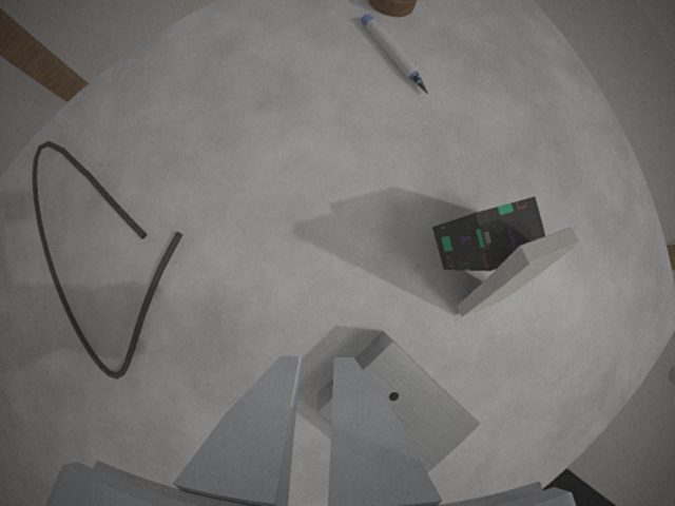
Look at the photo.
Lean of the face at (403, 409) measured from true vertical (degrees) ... 90
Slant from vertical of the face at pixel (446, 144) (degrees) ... 90
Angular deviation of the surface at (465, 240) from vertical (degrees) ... 0
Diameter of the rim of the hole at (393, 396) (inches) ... 0.3
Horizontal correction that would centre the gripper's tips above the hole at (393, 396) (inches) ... 2.9
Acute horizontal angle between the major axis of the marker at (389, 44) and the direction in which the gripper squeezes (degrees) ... 59
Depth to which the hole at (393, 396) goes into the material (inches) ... 0.4
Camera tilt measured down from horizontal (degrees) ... 86
